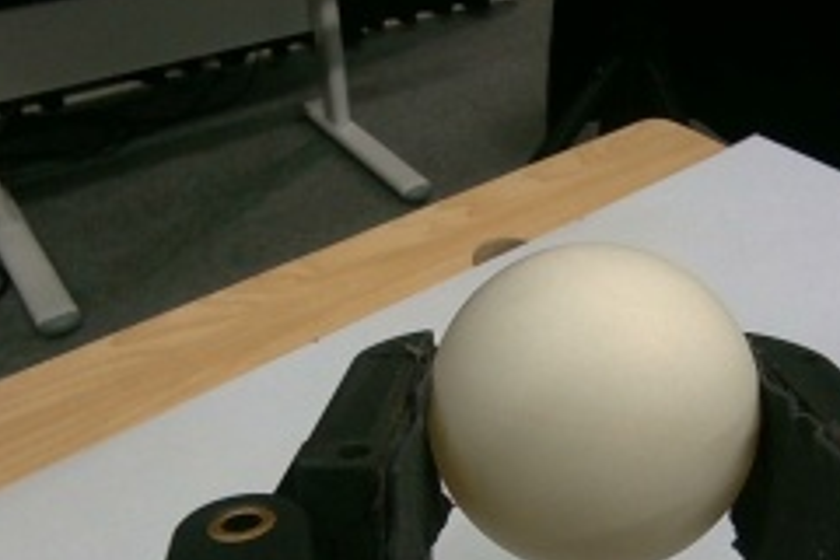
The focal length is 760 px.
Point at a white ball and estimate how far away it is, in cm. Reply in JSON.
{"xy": [593, 414], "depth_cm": 8.4}
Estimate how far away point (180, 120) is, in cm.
184.0
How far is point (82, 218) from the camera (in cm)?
153.8
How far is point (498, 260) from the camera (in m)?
0.470
